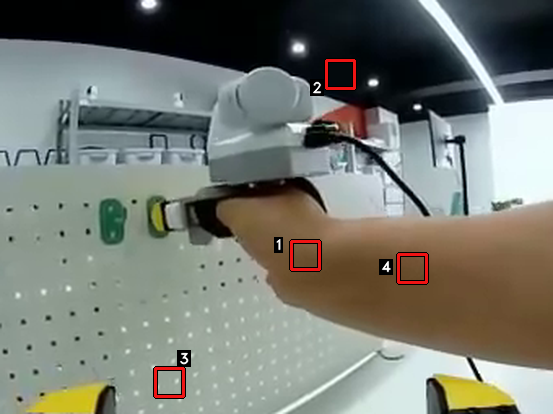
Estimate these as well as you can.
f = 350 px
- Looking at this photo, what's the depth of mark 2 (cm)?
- 443.6 centimeters
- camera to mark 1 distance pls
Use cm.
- 18.3 centimeters
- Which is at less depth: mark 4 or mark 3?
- mark 4
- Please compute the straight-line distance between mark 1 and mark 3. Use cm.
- 27.0 centimeters
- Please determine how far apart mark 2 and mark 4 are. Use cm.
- 475.0 centimeters
